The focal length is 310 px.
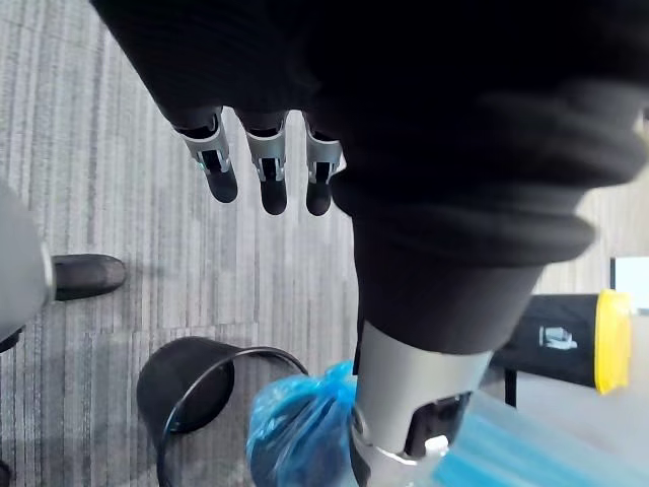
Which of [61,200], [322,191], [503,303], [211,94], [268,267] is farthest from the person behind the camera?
[268,267]

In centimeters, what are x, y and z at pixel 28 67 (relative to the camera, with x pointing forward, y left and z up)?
(45.6, 45.9, 28.0)

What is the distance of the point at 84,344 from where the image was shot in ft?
1.608

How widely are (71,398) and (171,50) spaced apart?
623mm

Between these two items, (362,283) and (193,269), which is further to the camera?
(193,269)

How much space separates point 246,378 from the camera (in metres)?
0.631

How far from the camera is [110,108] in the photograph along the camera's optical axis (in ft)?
1.701

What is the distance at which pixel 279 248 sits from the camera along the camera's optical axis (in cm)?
71.1

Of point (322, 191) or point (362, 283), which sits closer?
point (362, 283)

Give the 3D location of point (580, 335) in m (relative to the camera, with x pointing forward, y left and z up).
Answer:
(1.078, -0.875, -0.291)

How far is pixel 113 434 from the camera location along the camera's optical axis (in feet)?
1.676

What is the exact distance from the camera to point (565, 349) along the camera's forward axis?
1.116 meters

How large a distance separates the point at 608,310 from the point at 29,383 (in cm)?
147.8

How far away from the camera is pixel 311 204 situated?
0.592 feet

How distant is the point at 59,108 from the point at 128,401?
48.8cm

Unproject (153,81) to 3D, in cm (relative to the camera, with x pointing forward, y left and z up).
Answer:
(7.6, 4.4, 4.2)

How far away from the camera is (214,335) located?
24.18 inches

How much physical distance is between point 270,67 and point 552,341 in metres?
1.425

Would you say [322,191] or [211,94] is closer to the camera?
[211,94]

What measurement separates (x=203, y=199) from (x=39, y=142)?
0.245 meters

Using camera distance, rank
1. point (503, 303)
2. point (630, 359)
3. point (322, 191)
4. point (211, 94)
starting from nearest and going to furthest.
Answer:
point (503, 303) < point (211, 94) < point (322, 191) < point (630, 359)

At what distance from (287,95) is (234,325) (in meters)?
0.629

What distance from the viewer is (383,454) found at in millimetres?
70
